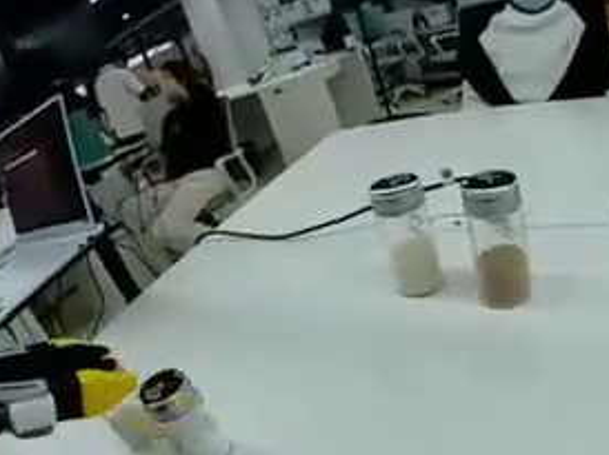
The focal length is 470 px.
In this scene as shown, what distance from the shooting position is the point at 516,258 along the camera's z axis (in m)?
0.402

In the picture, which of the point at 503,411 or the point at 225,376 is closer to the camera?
the point at 503,411

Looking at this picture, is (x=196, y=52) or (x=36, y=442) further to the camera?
(x=196, y=52)

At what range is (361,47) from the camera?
13.487ft

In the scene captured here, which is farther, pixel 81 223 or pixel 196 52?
pixel 196 52

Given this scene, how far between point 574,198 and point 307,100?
3247 mm

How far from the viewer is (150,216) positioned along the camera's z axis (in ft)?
7.081

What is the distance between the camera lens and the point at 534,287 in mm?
431

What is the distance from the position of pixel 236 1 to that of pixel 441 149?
589.4 centimetres

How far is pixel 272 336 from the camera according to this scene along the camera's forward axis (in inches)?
20.31

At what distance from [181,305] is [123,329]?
0.101 metres

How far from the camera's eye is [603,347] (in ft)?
1.068

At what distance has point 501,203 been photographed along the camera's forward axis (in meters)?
0.380

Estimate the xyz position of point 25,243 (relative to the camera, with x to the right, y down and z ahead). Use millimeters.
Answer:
(-612, 20, 898)

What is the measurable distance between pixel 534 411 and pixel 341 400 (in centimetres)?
16.7

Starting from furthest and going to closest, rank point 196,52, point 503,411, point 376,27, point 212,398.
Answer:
1. point 196,52
2. point 376,27
3. point 212,398
4. point 503,411

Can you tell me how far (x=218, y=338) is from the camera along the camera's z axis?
546 millimetres

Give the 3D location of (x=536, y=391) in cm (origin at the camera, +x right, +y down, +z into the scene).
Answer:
(18.3, 12.4, 31.7)

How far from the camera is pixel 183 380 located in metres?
0.341

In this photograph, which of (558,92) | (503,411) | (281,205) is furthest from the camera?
(558,92)

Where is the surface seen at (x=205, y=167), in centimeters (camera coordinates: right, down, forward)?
(-52.4, -32.5, 244.3)

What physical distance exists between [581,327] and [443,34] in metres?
4.610

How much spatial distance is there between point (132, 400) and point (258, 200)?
0.627m
